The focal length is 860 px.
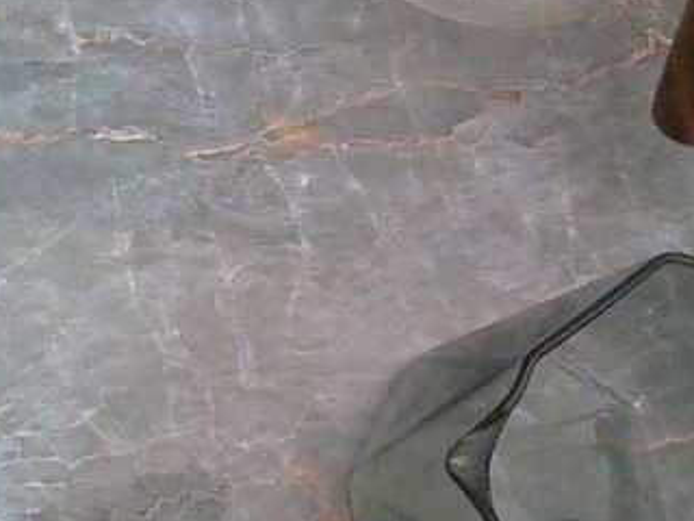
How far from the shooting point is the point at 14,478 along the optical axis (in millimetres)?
198

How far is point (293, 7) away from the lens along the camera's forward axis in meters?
0.246

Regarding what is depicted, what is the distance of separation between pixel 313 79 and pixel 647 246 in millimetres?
108

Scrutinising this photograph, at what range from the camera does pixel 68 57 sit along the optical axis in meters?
0.229

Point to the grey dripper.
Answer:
(675, 489)

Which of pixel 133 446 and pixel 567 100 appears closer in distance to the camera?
pixel 133 446

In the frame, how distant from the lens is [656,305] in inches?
5.32

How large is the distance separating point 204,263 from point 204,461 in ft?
0.161

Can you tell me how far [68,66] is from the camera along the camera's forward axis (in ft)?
0.749

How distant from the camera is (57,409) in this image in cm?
20.4

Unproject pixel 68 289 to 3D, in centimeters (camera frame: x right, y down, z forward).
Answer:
(-6.6, 0.7, 21.3)

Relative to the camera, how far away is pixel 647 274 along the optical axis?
5.34 inches

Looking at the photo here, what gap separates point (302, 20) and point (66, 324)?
10.4cm

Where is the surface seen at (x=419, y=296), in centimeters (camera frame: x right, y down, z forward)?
(2.0, 1.0, 23.0)

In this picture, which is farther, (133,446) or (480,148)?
(480,148)

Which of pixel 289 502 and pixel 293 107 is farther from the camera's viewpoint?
pixel 293 107

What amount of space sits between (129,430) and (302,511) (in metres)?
0.046

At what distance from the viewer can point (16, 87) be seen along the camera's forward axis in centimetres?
22.4
